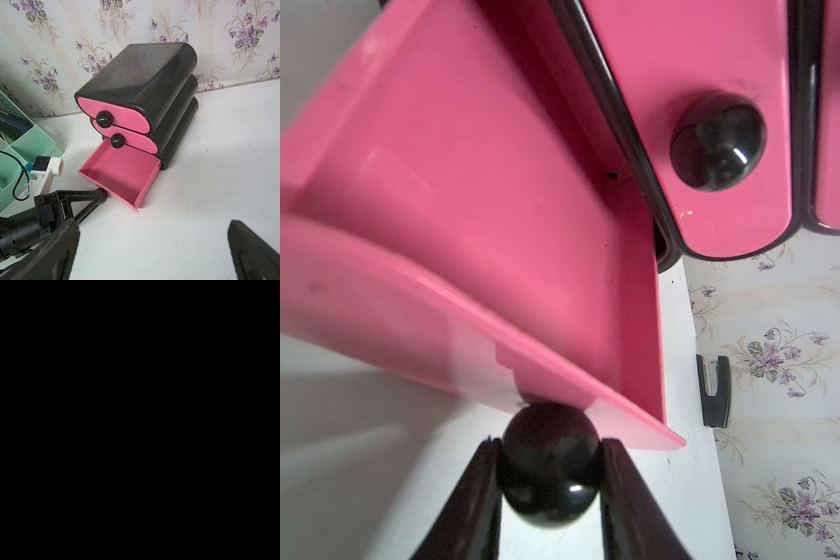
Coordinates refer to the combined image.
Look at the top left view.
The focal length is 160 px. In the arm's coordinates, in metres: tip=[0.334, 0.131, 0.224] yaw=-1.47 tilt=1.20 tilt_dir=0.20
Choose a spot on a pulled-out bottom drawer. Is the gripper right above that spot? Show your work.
Pulled-out bottom drawer: at (125, 174)
Going straight down, the gripper lands at: (184, 265)
Offset right in the image: about -0.117 m
Offset up in the image: about 0.165 m
Image right, in the arm's axes = (cos(yaw), sin(yaw)) = (cos(-1.47), sin(-1.47)) = (0.101, -0.995)
Image up, in the arm's axes = (-sin(yaw), cos(yaw)) = (0.995, 0.101)
Move = offset right * image right + offset up * image up = -0.117 * (0.101, -0.995) + 0.165 * (0.995, 0.101) = (0.152, 0.133) m
Target = tip + move = (0.334, 0.131) + (0.152, 0.133) = (0.486, 0.264) m
Length of the move = sqrt(0.152^2 + 0.133^2) = 0.202 m
Lined up (within 0.02 m)? 0.202 >= 0.02, so no
